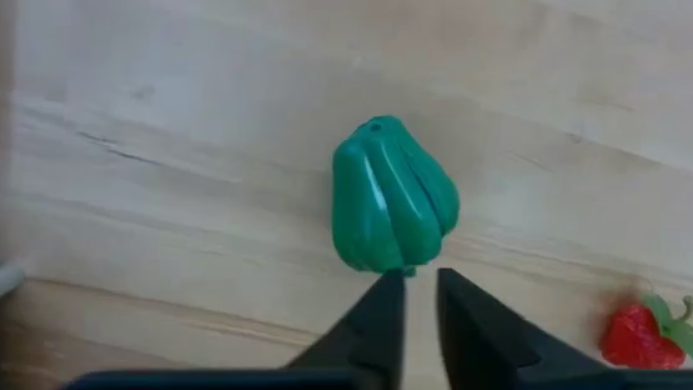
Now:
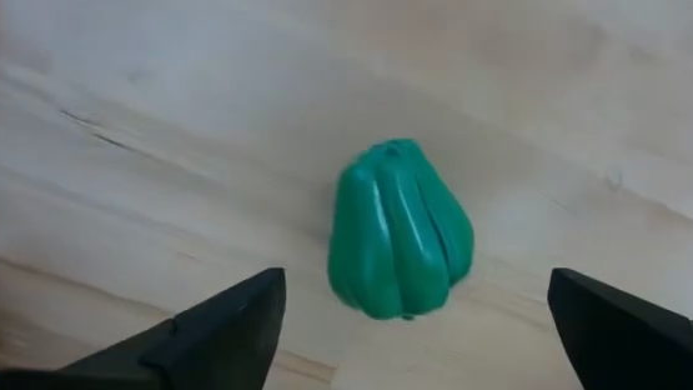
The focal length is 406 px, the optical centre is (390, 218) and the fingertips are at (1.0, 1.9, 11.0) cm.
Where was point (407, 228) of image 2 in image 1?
[398, 190]
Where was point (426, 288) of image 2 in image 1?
[422, 241]
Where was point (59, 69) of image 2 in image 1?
[73, 95]
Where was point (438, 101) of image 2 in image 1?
[412, 84]
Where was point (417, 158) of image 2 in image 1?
[399, 130]
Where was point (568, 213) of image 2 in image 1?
[540, 169]
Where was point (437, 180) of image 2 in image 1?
[419, 148]
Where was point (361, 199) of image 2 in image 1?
[354, 170]
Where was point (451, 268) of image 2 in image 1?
[441, 220]
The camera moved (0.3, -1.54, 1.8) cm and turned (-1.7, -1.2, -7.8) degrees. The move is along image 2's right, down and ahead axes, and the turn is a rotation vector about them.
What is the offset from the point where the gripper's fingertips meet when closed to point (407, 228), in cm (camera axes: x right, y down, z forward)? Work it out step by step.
Same point in image 1: (398, 190)
Lens distortion: small
Corrected for the turn = (398, 190) rotated by (1.7, 1.2, 7.8) degrees = (411, 180)
Disparity in y = 180 - 228 = -48 px
Pixels from centre = 180 - 218 = -38 px
Depth = (focal length * move down - pixels from centre * move ahead) / disparity = (406 * (-1.54) - (-38) * 1.8) / (-48) = (-625.24 - (-68.4)) / (-48) = -556.84 / (-48) = 11.6 cm
Right of the camera = (x - centre x) * depth / focal length = (407 - 390) * 11.6 / 406 = 0.5 cm
Down from the camera = (y - centre y) * depth / focal length = (228 - 218) * 11.6 / 406 = 0.3 cm
Offset = (right, down, depth) - fingertips = (0.5, 0.3, 11.6) - (1.0, 1.9, 11.0) = (-0.5, -1.6, 0.6) cm
Would closing now pinch that exact spot? maybe
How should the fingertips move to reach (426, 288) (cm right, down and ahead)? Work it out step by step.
Same point in image 1: (422, 241)
Lens distortion: small
Corrected for the turn = (422, 241) rotated by (1.7, 1.2, 7.8) degrees = (428, 234)
Disparity in y = 234 - 288 = -54 px
Pixels from centre = 234 - 218 = 16 px
Depth = (focal length * move down - pixels from centre * move ahead) / disparity = (406 * (-1.54) - 16 * 1.8) / (-54) = (-625.24 - 28.8) / (-54) = -654.04 / (-54) = 12.1 cm
Right of the camera = (x - centre x) * depth / focal length = (426 - 390) * 12.1 / 406 = 1.1 cm
Down from the camera = (y - centre y) * depth / focal length = (288 - 218) * 12.1 / 406 = 2.1 cm
Offset = (right, down, depth) - fingertips = (1.1, 2.1, 12.1) - (1.0, 1.9, 11.0) = (0.1, 0.2, 1.1) cm
Would closing now pinch that exact spot? maybe
